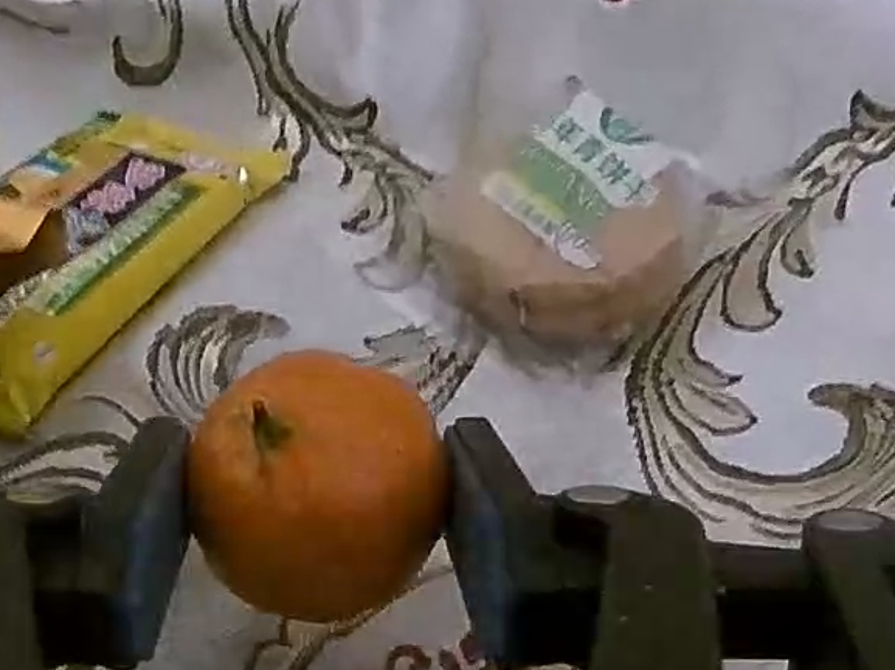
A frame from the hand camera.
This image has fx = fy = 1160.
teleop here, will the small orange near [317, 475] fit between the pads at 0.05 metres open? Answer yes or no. Yes
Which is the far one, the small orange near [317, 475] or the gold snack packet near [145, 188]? gold snack packet
